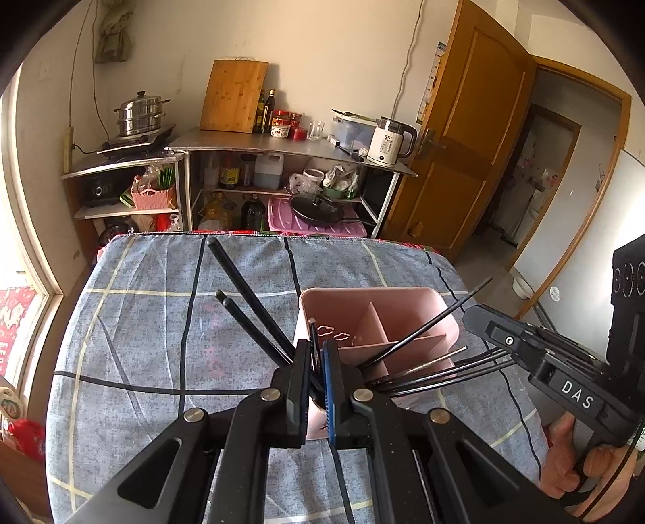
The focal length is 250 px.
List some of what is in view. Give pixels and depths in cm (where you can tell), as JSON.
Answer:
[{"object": "thin dark chopstick", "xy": [313, 325]}, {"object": "pink divided basket", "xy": [363, 290], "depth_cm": 22.1}]

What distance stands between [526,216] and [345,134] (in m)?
3.385

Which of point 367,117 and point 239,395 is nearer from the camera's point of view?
point 239,395

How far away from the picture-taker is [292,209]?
4.064ft

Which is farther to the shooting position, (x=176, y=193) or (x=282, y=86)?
(x=282, y=86)

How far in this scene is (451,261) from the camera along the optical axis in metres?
1.851

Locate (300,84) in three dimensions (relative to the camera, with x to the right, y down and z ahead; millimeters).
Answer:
(-105, -1117, 1072)

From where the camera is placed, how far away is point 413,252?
54.3cm

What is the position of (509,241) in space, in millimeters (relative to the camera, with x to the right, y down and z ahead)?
(2926, -627, 2964)

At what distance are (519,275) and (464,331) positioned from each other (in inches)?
103.71

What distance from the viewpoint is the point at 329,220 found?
1249mm

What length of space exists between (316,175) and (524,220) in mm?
3424

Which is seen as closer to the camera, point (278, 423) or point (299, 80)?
point (278, 423)

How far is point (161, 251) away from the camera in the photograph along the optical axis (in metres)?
0.379

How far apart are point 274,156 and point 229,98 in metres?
0.441

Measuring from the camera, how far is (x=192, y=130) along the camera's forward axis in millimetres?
1052

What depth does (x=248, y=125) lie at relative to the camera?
43.82 inches

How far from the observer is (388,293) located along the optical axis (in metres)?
0.232
